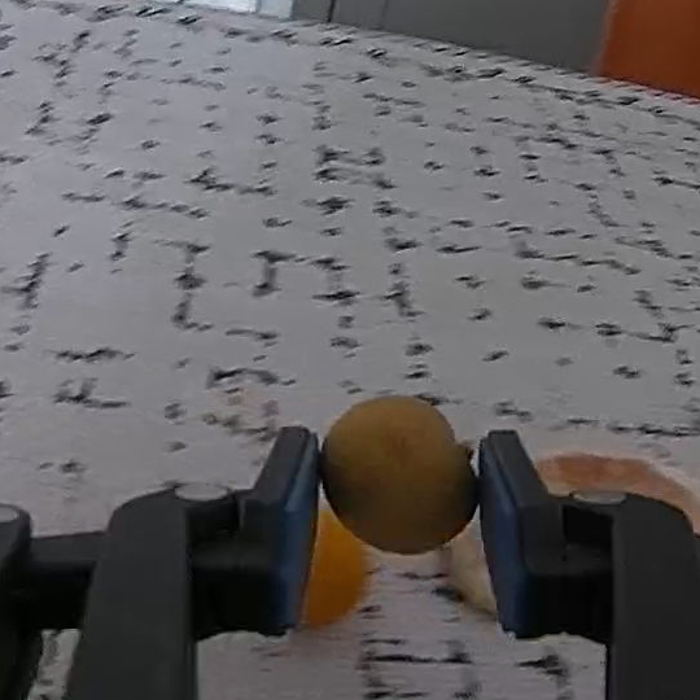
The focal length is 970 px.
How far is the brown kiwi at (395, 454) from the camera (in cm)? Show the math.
Real size ~ 2.3 cm
Edge pixels: (388, 396), (409, 555)
Size in the image = sqrt((409 - 388)**2 + (555 - 396)**2) = 160 px
Distance = focal length * real size / size in the image = 970 * 2.3 / 160 = 13.9 cm
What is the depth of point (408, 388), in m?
0.258
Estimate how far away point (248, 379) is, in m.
0.246
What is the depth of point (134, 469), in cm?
21.1
